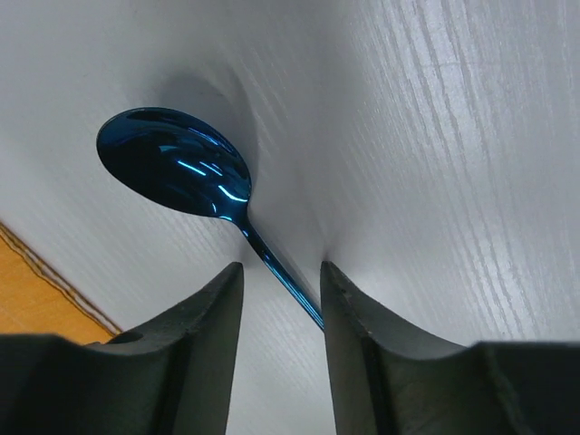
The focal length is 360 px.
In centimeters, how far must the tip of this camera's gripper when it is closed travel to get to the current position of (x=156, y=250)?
5.4

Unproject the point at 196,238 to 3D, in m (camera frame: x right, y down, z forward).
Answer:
(-0.038, 0.007, 0.146)

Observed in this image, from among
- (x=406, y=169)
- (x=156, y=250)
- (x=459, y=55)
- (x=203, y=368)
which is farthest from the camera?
(x=156, y=250)

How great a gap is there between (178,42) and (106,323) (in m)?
0.144

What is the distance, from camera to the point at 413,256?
5.40 inches

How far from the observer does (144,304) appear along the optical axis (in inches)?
6.72

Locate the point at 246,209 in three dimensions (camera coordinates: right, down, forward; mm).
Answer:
(-16, -4, 134)

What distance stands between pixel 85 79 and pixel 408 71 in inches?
3.97

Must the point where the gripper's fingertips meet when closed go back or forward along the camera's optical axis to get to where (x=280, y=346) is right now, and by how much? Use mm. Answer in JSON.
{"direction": "forward", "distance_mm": 29}

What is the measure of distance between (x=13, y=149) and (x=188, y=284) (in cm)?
8.5

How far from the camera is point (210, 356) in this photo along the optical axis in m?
0.082

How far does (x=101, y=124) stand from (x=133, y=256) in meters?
0.058

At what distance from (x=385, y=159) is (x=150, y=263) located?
0.352ft

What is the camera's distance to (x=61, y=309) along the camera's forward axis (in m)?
0.176

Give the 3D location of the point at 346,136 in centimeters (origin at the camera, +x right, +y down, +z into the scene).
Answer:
(1.8, -2.7, 11.5)

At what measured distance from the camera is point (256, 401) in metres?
0.208

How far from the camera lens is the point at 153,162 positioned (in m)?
0.111

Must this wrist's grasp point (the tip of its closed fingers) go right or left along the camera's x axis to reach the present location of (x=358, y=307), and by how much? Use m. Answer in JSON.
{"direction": "right", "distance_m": 0.022}

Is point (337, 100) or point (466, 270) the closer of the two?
point (337, 100)

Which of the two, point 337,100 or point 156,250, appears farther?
point 156,250

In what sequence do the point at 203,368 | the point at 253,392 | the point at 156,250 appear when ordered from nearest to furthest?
the point at 203,368 → the point at 156,250 → the point at 253,392

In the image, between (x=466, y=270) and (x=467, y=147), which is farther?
(x=466, y=270)

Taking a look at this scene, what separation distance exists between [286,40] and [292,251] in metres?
0.076

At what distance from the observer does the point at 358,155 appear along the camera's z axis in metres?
0.118

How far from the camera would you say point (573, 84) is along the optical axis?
0.100 meters

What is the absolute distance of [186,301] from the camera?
10.0 cm

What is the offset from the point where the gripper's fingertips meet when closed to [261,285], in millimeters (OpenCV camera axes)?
(-9, 9, 8)
